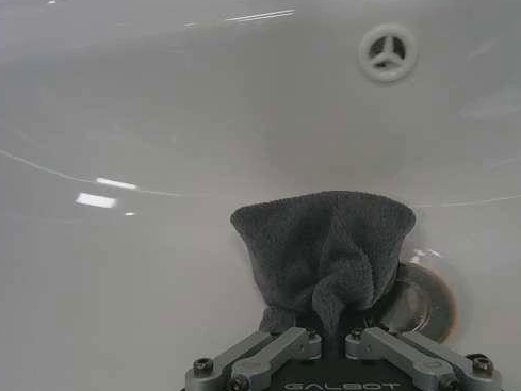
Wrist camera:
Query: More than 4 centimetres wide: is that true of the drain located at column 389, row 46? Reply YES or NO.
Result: NO.
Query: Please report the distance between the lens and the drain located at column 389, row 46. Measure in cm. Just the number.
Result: 20.1
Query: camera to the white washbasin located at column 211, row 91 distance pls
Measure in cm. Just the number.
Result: 22.4
